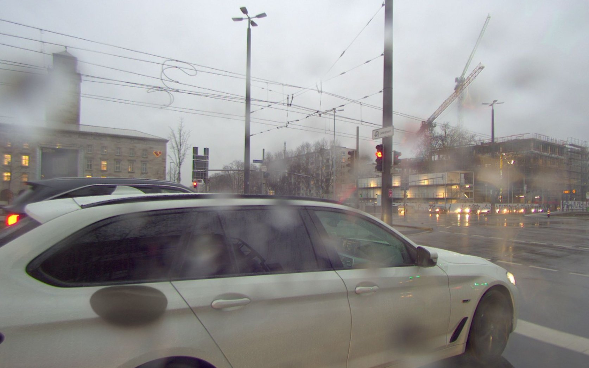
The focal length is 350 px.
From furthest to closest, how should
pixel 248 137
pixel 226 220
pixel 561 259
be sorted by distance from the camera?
pixel 248 137 → pixel 561 259 → pixel 226 220

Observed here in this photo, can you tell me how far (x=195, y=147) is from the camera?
138 feet

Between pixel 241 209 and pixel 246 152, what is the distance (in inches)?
831

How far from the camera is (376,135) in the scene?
14.8 meters

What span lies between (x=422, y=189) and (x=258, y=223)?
82.9 meters

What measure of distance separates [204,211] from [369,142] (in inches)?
538

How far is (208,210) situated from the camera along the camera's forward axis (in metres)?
2.12

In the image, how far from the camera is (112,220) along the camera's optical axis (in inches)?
74.3

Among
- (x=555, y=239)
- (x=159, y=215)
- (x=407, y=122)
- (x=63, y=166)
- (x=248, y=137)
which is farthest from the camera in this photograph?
(x=63, y=166)

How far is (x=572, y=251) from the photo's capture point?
9583 mm

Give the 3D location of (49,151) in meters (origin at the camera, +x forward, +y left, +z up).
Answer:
(45.68, 32.61, 4.19)

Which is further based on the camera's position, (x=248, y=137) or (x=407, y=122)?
(x=248, y=137)

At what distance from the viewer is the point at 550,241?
39.3ft

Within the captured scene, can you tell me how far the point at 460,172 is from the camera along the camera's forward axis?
77.9m

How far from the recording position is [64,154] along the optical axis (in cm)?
4642

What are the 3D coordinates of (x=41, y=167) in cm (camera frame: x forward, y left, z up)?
(4522, 3333, 201)

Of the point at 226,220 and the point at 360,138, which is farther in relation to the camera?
the point at 360,138

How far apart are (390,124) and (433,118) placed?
1616mm

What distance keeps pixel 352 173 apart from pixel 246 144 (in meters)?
9.18

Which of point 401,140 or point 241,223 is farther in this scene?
point 401,140

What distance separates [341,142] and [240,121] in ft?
32.2

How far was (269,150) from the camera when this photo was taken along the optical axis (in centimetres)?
2323

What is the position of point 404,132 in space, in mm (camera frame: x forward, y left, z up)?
(14288, -4502, 2034)
